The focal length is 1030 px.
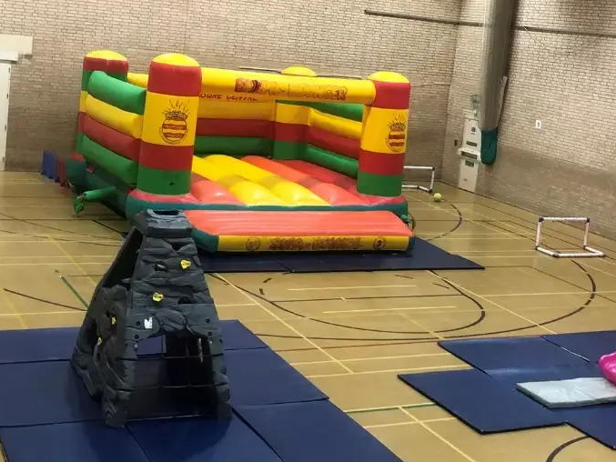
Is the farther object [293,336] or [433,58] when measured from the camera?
[433,58]

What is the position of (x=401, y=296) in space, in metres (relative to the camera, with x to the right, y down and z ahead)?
(0.91, 0.63, 9.93)

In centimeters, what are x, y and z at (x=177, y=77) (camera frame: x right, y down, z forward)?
(-139, -164, 1105)

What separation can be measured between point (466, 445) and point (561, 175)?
29.8ft

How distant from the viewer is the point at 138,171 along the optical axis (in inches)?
447

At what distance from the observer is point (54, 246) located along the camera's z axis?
10662 millimetres

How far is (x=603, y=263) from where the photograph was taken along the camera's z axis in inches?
483

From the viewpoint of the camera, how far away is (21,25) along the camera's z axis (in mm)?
14468

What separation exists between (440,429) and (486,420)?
1.19 ft

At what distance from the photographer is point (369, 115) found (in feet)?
40.5

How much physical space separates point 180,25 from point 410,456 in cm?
1060

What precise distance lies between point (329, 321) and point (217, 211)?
287 cm

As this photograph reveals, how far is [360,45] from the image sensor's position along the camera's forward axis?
16.8 m

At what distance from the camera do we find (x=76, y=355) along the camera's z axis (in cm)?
700

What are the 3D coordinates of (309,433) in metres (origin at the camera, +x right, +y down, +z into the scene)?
(0.01, 1.25, 6.33)

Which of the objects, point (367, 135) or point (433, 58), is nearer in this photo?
point (367, 135)

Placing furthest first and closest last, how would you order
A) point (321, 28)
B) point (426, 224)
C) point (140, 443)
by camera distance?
point (321, 28) → point (426, 224) → point (140, 443)

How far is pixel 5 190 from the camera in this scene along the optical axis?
13.3 meters

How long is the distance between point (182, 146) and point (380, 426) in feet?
17.8

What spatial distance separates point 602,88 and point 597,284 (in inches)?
159

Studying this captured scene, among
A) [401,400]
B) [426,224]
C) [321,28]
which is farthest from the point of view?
[321,28]

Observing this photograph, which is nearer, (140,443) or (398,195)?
(140,443)

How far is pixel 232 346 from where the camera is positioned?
7824mm
